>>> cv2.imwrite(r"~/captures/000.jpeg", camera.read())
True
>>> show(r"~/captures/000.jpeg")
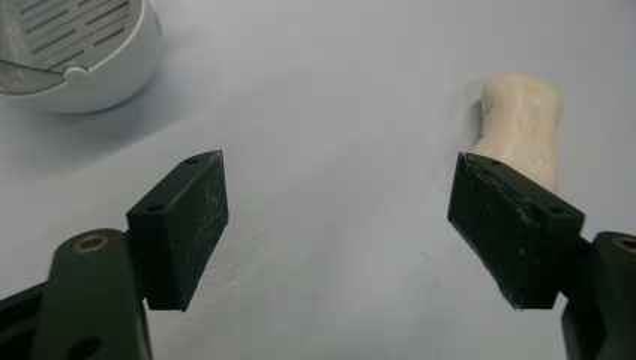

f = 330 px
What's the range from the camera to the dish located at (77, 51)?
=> 16.9 cm
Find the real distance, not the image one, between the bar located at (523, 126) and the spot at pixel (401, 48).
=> 10.3 cm
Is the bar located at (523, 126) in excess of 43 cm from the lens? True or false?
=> false
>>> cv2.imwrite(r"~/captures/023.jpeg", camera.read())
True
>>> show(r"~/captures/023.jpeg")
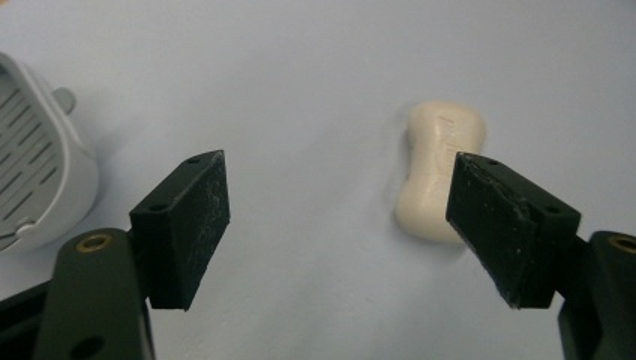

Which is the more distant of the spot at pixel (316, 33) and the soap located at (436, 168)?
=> the spot at pixel (316, 33)
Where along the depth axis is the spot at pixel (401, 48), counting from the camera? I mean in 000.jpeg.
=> 24.1 cm
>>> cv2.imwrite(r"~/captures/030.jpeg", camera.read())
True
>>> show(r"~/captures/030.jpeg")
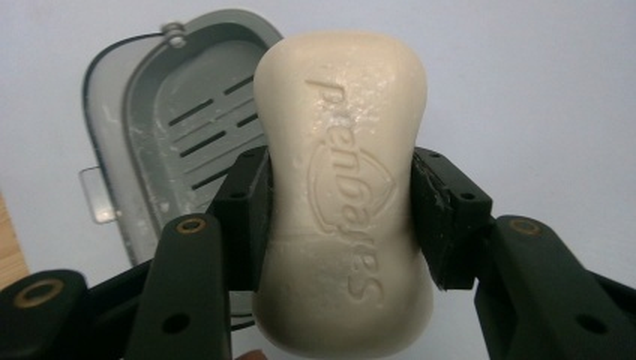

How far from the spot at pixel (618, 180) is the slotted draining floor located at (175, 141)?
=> 23.3 cm
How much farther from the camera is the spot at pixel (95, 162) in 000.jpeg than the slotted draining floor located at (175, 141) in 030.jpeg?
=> 3.1 cm
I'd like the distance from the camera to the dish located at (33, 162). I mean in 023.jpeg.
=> 19.6 cm
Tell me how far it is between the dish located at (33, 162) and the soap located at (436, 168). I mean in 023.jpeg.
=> 24.4 cm
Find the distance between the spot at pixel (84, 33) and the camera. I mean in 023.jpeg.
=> 26.8 cm
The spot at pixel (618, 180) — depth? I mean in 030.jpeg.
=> 17.8 cm
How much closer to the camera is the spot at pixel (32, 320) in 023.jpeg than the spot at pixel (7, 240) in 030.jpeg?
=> 10.3 cm
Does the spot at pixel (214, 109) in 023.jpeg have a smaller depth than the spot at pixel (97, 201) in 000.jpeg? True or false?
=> false
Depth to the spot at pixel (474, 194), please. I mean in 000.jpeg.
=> 9.4 cm
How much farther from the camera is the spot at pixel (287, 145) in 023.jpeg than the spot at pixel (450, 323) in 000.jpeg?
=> 7.1 cm
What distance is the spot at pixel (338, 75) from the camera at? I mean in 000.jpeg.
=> 22.3 cm
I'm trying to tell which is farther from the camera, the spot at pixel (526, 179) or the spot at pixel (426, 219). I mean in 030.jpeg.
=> the spot at pixel (526, 179)
